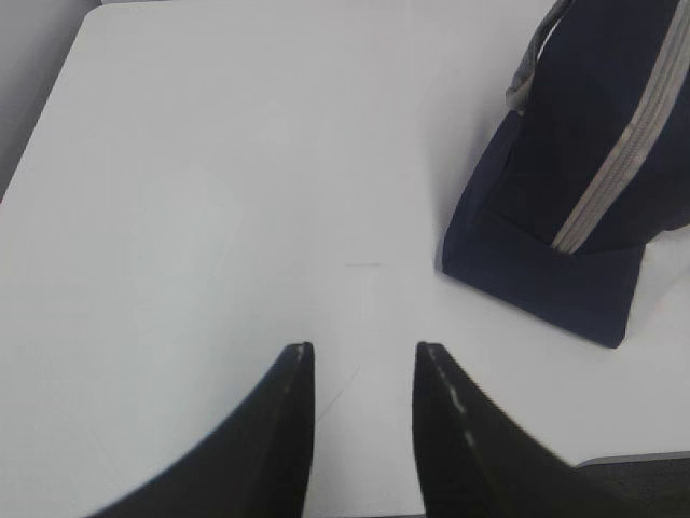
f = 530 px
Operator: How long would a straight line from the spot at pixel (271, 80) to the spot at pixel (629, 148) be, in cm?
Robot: 41.9 cm
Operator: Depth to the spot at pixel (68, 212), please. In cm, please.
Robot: 48.9 cm
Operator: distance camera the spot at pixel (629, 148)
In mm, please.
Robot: 278 mm
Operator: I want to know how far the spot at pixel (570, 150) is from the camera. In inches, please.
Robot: 11.6 in
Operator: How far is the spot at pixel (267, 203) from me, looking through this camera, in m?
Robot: 0.488 m
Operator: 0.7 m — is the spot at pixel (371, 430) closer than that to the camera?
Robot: yes
